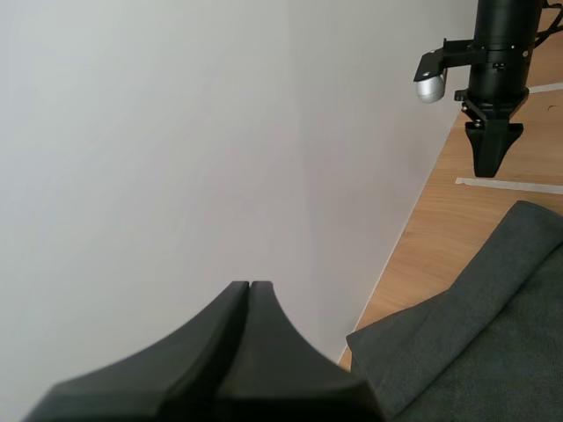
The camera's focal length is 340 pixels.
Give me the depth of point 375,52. 51.7 centimeters
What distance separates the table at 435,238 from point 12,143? 55.9 centimeters
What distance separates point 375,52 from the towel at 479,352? 44.0 centimeters
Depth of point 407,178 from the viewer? 59.4 centimeters
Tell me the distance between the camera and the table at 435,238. 54.7 centimeters
